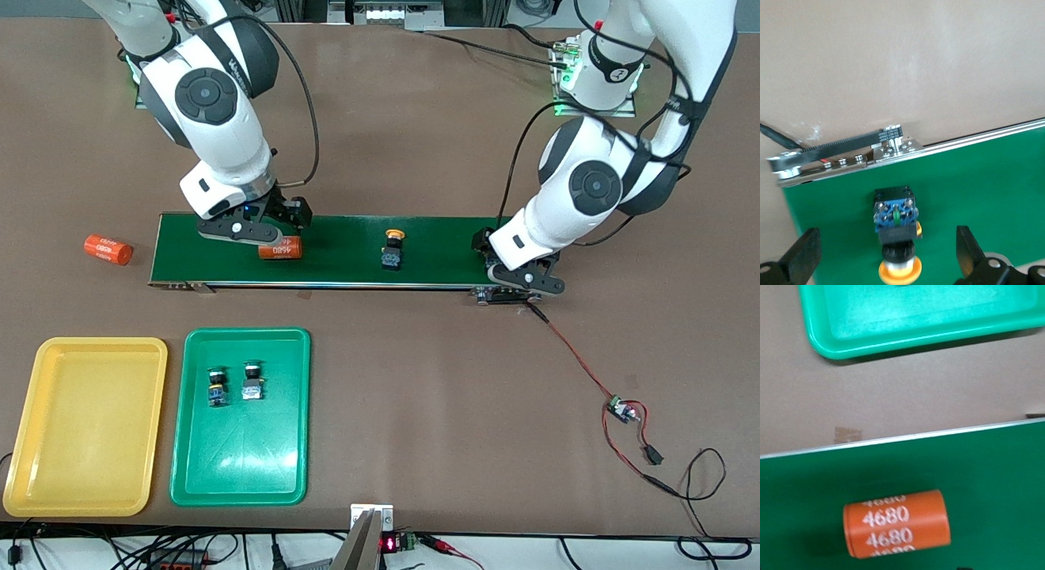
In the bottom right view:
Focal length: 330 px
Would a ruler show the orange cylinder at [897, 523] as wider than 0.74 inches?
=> yep
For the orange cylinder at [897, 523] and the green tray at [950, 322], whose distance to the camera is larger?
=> green tray
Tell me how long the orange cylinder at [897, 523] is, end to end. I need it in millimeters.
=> 76
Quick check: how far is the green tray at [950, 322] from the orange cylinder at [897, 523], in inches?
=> 8.5
